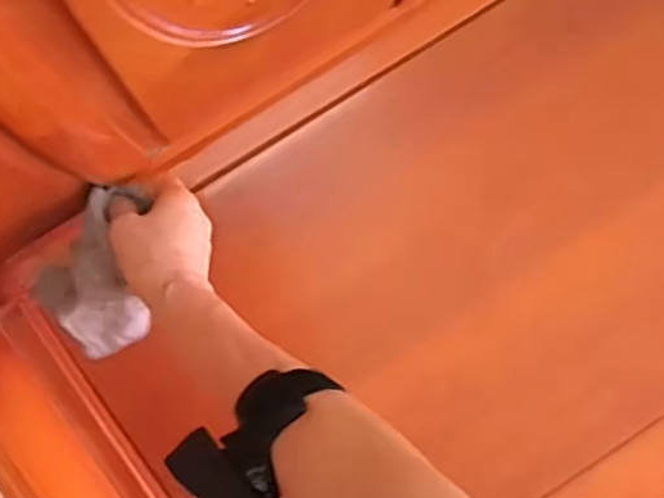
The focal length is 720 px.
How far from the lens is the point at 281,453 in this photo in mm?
381

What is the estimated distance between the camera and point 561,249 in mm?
740

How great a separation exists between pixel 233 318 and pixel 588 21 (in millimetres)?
483

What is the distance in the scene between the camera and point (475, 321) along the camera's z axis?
0.76 m

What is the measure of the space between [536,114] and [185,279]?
42.1 cm

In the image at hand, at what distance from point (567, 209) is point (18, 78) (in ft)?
1.84

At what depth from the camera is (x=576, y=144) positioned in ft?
2.36

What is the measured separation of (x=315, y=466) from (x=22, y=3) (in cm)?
25.5

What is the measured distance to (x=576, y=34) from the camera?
2.316ft

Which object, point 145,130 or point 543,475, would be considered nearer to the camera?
point 145,130

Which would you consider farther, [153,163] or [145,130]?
[153,163]

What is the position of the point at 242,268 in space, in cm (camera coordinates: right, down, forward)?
(-9.5, 2.1, 75.6)

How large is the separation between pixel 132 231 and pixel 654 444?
59.9cm

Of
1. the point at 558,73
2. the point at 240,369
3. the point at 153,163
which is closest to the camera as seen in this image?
the point at 240,369

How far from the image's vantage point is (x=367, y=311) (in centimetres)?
75.6

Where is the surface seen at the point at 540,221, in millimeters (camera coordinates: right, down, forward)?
(210, -28, 737)

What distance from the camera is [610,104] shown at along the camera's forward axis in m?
0.71

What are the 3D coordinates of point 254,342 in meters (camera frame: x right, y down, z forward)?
(-0.045, 0.055, 0.423)

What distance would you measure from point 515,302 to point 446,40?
273 millimetres

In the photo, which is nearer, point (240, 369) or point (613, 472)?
point (240, 369)

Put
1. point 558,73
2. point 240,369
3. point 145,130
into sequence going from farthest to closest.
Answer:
point 558,73
point 145,130
point 240,369

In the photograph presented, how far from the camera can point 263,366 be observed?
16.15 inches

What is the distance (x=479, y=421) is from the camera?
76.3 cm
